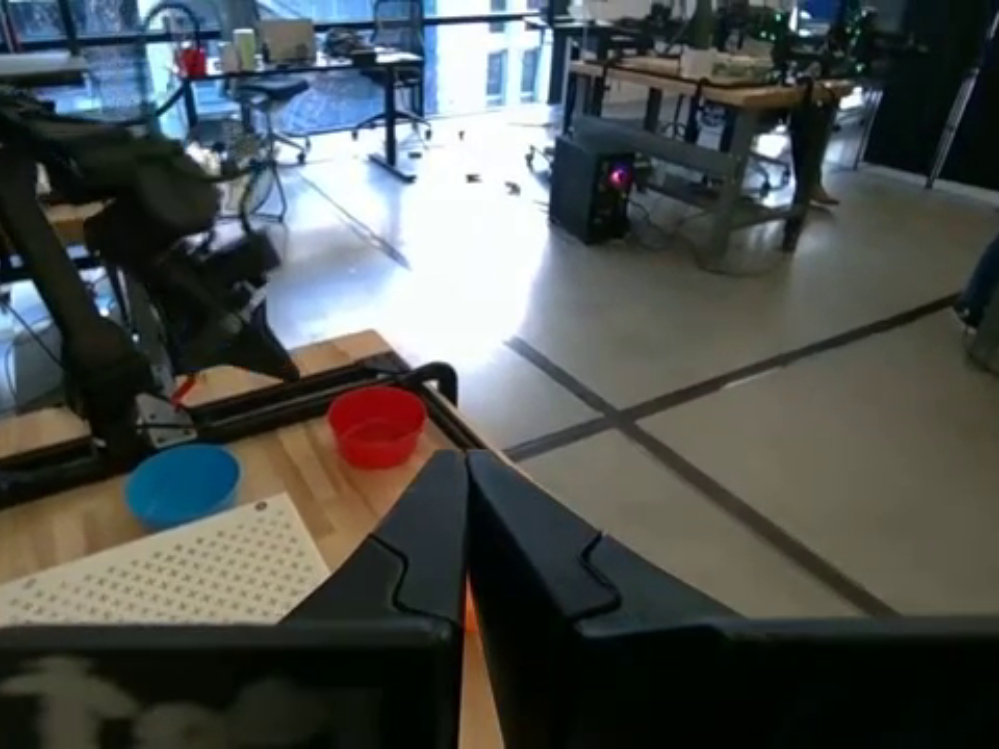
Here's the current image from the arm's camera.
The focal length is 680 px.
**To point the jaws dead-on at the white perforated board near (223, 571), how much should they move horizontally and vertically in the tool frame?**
14.8 cm to the left and 25.0 cm down

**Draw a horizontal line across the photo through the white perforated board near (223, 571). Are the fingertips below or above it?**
Above

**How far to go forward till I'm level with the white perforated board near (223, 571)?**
Approximately 31.0 cm

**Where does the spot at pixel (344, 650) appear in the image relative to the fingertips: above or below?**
Below

